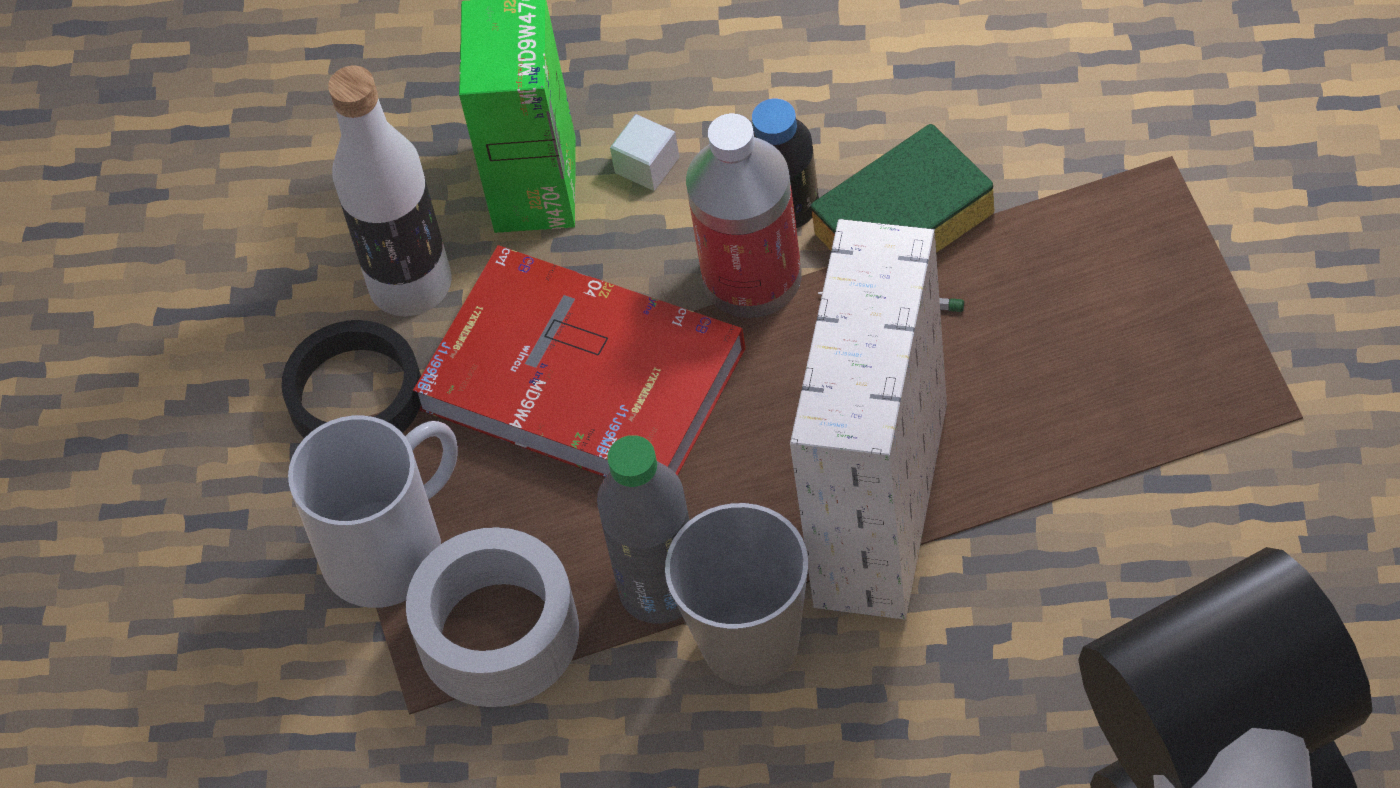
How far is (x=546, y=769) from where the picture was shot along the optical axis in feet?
7.483

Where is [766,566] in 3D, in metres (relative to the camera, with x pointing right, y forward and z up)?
(0.043, 2.290, -0.112)

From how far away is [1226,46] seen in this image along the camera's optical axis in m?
2.537

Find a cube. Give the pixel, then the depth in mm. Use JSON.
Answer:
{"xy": [644, 152], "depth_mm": 2495}

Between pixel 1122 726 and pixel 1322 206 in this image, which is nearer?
pixel 1122 726

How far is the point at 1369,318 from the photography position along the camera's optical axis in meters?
2.403

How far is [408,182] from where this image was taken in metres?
2.368

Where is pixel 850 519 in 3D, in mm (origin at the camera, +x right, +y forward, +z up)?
(95, 2212, -79)

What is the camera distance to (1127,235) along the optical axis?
2.456m

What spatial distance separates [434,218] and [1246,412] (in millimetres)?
570

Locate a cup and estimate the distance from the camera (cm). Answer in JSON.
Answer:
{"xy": [740, 587], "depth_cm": 231.3}

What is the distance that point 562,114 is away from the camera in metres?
2.473

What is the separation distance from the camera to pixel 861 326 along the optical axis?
7.171 feet

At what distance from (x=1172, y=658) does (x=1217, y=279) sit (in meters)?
0.630

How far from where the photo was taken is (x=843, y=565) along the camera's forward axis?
2.264m

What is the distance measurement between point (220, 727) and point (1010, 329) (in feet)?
1.972

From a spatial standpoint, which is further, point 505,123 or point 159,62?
point 159,62

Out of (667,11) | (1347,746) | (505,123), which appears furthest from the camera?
(667,11)

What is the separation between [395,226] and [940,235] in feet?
1.241
